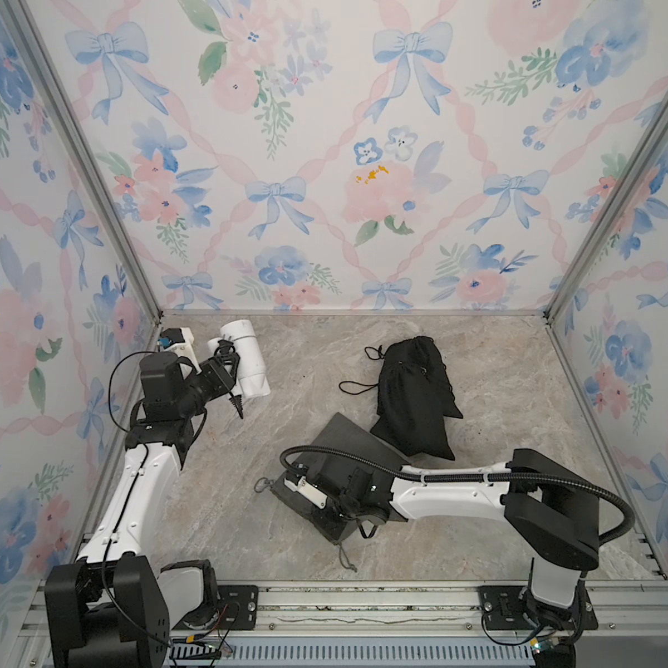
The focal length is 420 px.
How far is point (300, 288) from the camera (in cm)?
119.8
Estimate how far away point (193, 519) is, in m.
0.860
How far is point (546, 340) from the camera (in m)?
1.177
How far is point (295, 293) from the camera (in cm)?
120.5
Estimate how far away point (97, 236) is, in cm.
97.6
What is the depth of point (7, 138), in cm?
69.4
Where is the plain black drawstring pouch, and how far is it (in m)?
(427, 357), 1.026 m
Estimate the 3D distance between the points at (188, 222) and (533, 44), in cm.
80.9
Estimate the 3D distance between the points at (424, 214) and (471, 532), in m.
0.730
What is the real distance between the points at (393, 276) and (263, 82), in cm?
56.9
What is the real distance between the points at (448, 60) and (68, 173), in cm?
79.5
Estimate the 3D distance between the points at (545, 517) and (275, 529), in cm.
55.0
